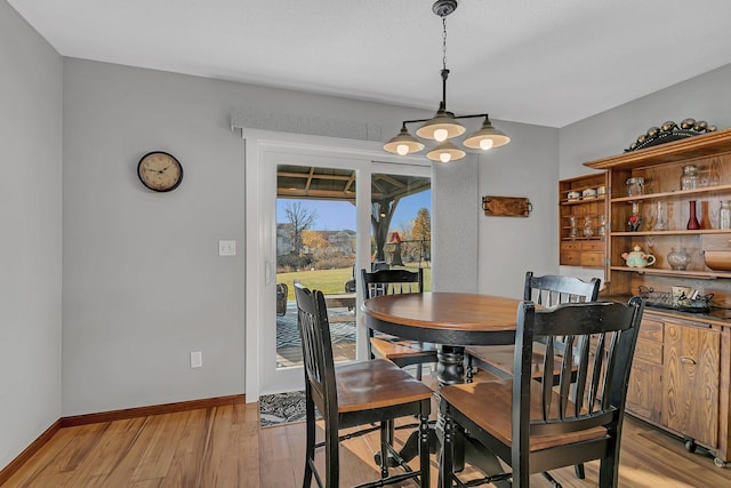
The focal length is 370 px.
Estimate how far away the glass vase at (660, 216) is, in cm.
294.9
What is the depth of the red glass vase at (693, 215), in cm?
264.8
